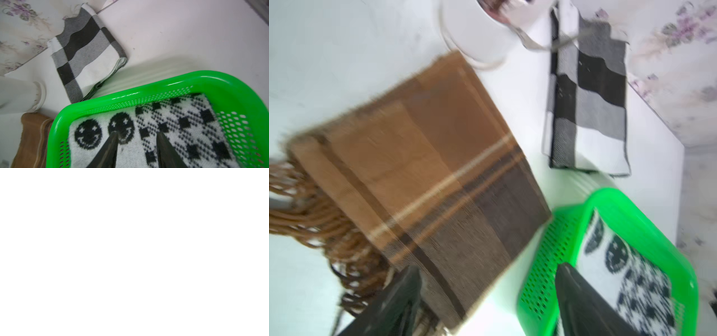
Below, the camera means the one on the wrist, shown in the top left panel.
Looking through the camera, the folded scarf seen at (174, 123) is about 171 millimeters away.
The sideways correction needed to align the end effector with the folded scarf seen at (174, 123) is 73 millimeters right.
